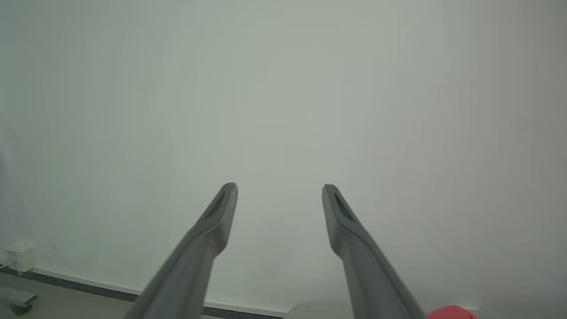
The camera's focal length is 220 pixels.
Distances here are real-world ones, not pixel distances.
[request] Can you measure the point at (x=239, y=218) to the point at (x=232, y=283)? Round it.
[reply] Looks like 0.24 m.
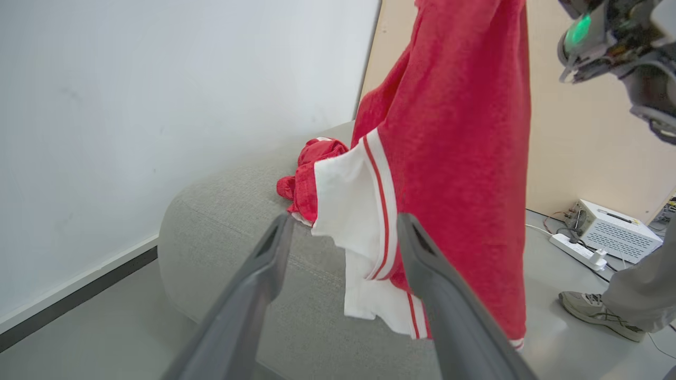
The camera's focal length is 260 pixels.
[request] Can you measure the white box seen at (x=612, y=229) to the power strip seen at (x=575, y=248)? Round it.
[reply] Looks like 0.21 m.
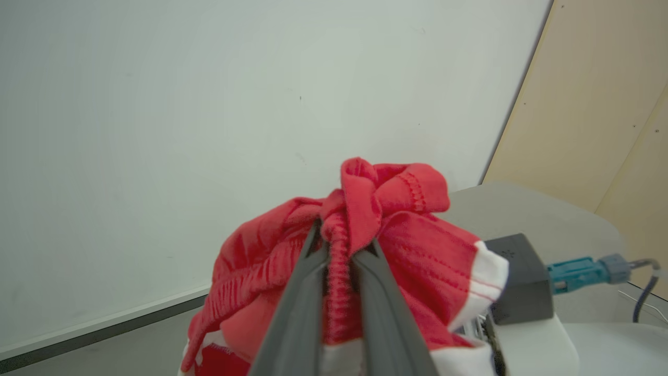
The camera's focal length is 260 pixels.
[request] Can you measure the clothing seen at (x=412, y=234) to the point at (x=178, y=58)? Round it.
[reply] Looks like 0.57 m.
